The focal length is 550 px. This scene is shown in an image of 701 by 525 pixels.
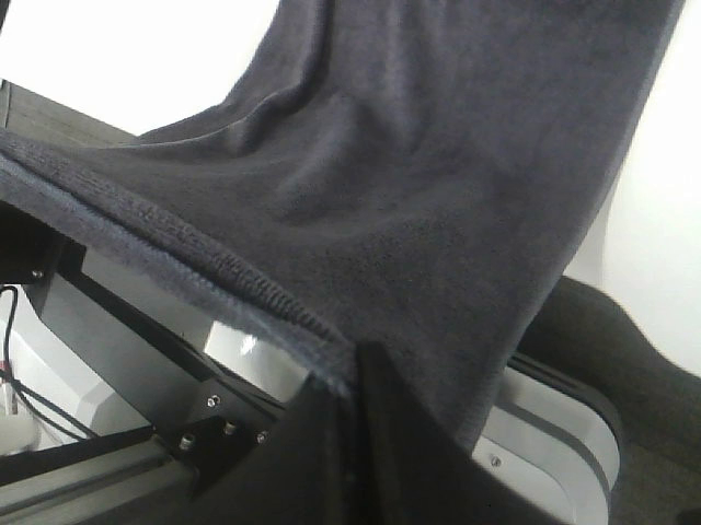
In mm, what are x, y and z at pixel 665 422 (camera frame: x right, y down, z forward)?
(503, 287, 884)

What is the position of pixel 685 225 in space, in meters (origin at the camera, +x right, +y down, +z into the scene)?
(0.180, -0.009, 0.299)

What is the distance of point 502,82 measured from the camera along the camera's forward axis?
33.7cm

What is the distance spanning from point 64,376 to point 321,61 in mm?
790

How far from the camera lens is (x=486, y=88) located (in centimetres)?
34.0

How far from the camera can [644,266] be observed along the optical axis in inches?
12.05

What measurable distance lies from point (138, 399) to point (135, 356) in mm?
41

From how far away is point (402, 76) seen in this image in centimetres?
36.0

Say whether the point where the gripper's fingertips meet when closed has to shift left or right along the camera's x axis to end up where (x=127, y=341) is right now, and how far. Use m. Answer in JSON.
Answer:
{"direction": "left", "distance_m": 0.208}

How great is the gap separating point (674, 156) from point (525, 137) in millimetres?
79

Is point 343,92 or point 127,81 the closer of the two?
point 343,92

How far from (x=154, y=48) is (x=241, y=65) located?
115 millimetres

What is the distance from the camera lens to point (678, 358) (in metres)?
0.30

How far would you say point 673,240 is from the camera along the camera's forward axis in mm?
300

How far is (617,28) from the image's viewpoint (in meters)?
0.32

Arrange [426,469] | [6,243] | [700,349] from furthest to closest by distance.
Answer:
[6,243], [700,349], [426,469]

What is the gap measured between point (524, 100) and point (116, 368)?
0.43 m

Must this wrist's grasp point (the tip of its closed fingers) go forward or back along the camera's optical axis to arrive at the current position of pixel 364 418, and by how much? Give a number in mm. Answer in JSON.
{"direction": "back", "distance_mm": 28}

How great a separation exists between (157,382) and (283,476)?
0.48 meters

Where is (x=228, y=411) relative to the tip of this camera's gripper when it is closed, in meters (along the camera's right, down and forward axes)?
(-0.092, 0.096, 0.295)

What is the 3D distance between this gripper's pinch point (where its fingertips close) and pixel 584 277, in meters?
0.25

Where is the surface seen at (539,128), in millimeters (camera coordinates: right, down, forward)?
(111, -67, 323)

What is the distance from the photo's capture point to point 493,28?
1.128 ft

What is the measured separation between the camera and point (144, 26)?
21.22 inches

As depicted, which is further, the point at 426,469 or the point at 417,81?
the point at 417,81

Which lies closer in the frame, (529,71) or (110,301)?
(529,71)

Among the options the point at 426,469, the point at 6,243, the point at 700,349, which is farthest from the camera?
the point at 6,243
